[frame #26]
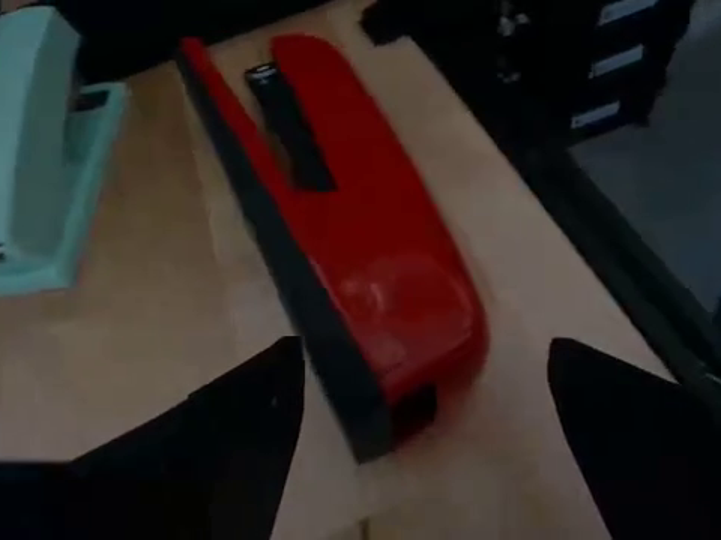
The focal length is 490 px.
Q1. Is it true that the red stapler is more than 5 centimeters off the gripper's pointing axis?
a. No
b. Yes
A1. a

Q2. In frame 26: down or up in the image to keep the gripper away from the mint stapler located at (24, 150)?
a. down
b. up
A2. a

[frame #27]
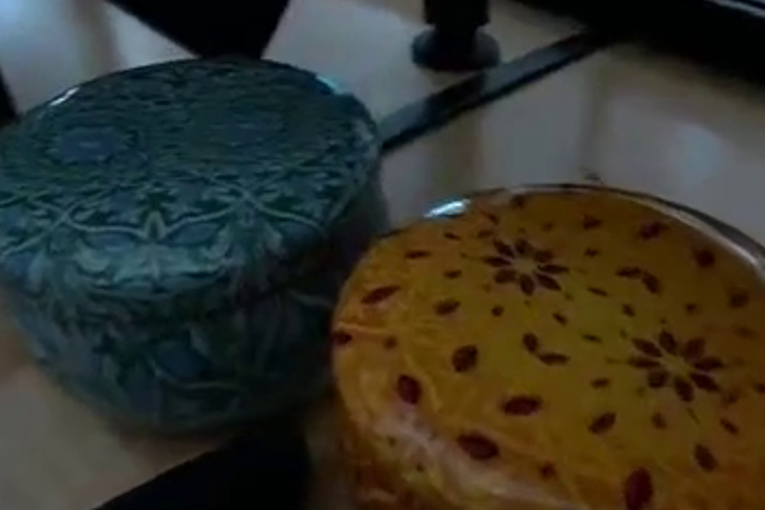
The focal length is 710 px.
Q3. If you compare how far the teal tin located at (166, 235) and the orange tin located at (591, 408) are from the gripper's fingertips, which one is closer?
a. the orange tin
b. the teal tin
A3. a

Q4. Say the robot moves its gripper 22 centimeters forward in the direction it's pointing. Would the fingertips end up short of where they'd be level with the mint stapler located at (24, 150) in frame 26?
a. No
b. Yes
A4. a

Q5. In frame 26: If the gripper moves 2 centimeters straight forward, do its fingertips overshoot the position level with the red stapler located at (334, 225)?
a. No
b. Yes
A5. a

